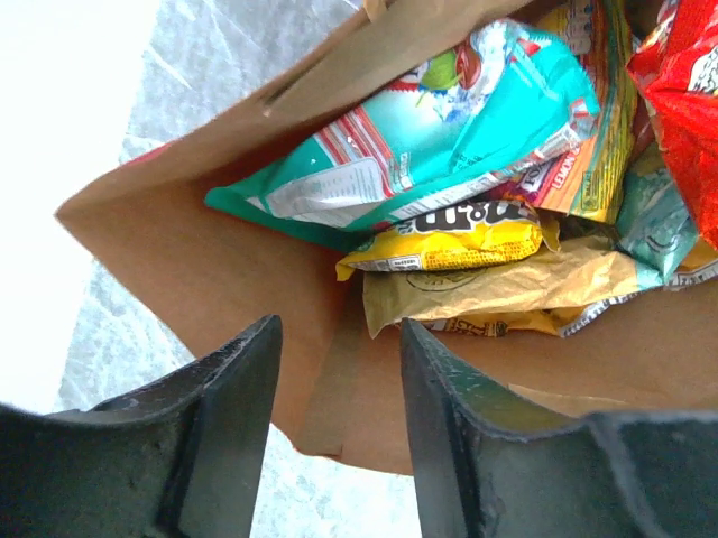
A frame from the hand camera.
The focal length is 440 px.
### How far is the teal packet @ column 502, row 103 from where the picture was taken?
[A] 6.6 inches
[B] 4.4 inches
[A]

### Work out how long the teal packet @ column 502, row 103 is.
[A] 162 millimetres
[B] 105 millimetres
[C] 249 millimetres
[A]

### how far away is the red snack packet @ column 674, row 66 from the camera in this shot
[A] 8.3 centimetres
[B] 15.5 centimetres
[B]

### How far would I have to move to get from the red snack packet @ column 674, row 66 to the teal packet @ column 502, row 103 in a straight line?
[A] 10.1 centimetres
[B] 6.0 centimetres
[B]

